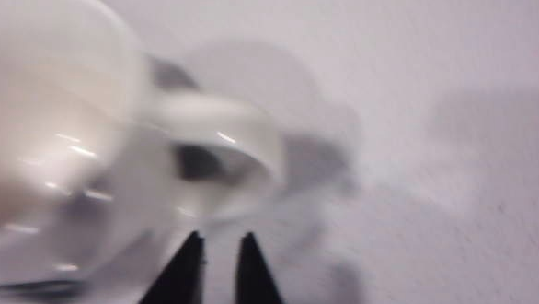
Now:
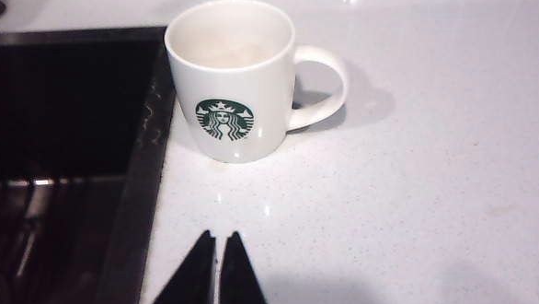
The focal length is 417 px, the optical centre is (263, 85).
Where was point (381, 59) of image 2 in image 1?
[333, 38]
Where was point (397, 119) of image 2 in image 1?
[368, 164]
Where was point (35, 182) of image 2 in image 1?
out of view
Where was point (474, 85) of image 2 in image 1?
[482, 79]
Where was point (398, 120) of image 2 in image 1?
[370, 166]
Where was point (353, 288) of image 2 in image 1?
out of view
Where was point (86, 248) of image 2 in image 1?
out of view
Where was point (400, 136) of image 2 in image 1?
[376, 204]
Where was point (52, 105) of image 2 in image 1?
out of view
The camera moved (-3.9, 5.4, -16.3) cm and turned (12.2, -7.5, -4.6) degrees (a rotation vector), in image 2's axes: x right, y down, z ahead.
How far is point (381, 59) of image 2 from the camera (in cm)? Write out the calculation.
Same point in image 1: (333, 38)
Lens distortion: small
With the camera's turn undone = (333, 38) rotated by (-12.2, 7.5, 4.6) degrees = (391, 135)
Disparity in y = 135 − 59 = 76 px
Pixels from centre = 135 − 85 = 50 px
Depth = (focal length × move down − pixels from centre × move ahead) / disparity = (417 × 5.4 − 50 × (-16.3)) / 76 = (2251.8 − (-815)) / 76 = 3066.8 / 76 = 40.4 cm
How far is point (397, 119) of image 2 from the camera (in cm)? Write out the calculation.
Same point in image 1: (368, 164)
Lens distortion: small
With the camera's turn undone = (368, 164) rotated by (-12.2, 7.5, 4.6) degrees = (427, 279)
Disparity in y = 279 − 119 = 160 px
Pixels from centre = 279 − 85 = 194 px
Depth = (focal length × move down − pixels from centre × move ahead) / disparity = (417 × 5.4 − 194 × (-16.3)) / 160 = (2251.8 − (-3162.2)) / 160 = 5414 / 160 = 33.8 cm
